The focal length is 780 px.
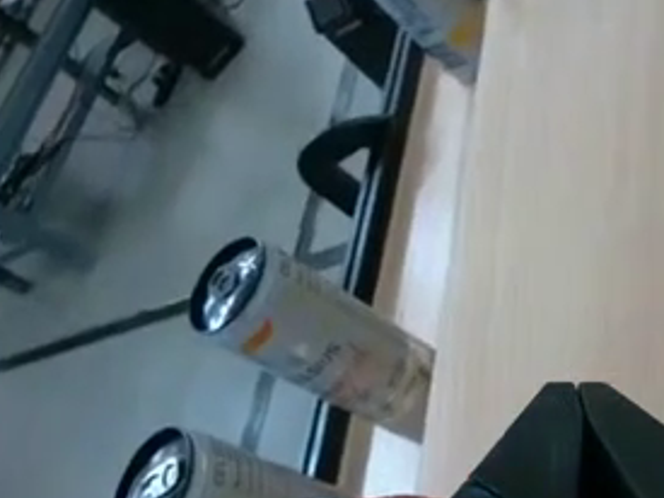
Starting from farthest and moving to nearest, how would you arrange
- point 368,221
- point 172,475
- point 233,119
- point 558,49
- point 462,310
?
point 233,119 → point 368,221 → point 172,475 → point 558,49 → point 462,310

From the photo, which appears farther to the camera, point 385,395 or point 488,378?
point 385,395

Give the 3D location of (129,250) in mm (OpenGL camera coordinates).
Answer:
(-774, -10, -3348)

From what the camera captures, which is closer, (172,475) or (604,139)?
(604,139)

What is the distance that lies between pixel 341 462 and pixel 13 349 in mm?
3436

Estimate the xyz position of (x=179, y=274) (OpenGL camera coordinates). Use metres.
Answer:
(-0.508, -0.092, -2.903)

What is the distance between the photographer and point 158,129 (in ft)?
12.445

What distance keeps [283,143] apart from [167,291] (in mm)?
653

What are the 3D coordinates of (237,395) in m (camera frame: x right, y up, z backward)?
(-0.249, -0.407, -2.264)

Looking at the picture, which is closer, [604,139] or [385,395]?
[604,139]

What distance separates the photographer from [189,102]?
3.707 m

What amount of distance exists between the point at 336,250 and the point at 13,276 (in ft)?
7.272

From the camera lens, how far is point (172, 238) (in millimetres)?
3108

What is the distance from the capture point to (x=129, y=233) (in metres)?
3.435

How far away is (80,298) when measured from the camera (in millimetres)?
3439

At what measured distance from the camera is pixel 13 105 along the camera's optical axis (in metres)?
3.524

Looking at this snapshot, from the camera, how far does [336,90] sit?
2772mm

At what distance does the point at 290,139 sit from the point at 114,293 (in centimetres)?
95.9

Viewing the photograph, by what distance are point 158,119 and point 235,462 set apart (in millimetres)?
3615

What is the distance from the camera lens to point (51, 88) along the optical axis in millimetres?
3935

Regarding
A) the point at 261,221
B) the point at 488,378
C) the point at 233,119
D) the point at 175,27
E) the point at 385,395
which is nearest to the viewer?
the point at 488,378

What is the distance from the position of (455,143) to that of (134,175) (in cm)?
326.5

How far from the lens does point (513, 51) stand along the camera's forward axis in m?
0.347
